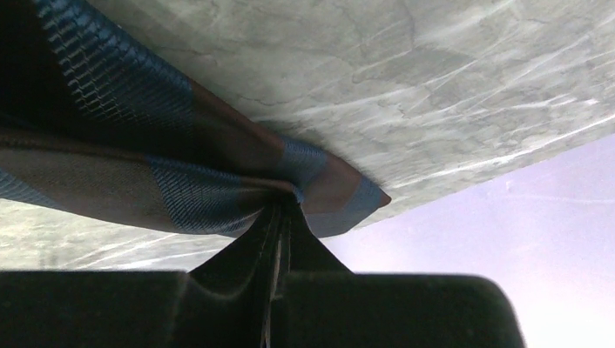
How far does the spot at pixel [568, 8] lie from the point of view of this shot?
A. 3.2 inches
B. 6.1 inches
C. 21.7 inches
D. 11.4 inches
A
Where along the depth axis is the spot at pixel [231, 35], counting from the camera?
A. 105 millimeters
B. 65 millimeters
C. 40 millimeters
B
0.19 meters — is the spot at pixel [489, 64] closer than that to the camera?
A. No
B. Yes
B
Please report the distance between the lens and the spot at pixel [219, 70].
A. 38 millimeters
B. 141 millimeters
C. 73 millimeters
C
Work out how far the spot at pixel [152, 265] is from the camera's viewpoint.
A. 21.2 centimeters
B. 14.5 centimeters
A
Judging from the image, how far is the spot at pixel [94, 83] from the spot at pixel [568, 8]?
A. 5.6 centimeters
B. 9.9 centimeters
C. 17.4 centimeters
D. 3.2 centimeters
B
